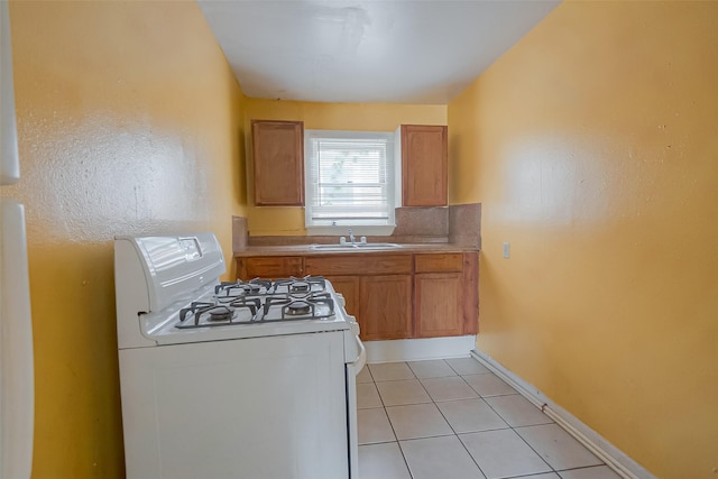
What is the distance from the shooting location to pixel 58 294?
79 cm

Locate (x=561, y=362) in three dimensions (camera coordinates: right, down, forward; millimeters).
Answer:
(1138, 693, 1841)

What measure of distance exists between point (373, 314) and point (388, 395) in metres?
0.63

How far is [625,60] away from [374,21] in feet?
4.25

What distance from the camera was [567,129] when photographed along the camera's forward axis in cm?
177

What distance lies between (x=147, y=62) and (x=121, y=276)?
0.81 metres

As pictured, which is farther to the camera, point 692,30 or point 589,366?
point 589,366

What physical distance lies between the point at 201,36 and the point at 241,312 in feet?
5.28

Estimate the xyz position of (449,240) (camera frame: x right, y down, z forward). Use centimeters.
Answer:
(91, 1, 331)

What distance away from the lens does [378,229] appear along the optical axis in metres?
3.29

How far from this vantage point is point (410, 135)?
2.96 m

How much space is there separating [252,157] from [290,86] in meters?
0.69

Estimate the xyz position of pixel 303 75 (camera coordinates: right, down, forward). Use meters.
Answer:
(-0.44, -1.31, 2.61)

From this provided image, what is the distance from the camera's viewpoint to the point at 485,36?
2.12 metres

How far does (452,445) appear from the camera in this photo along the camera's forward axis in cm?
168

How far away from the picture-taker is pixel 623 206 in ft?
4.78

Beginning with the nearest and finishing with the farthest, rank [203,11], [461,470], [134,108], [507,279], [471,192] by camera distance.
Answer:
[134,108], [461,470], [203,11], [507,279], [471,192]

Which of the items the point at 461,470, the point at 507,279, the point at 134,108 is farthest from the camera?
the point at 507,279

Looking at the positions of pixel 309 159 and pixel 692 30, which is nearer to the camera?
pixel 692 30

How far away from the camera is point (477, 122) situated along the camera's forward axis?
2744 millimetres

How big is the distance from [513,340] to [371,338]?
41.0 inches

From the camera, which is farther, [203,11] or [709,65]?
[203,11]

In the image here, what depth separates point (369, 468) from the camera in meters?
1.53
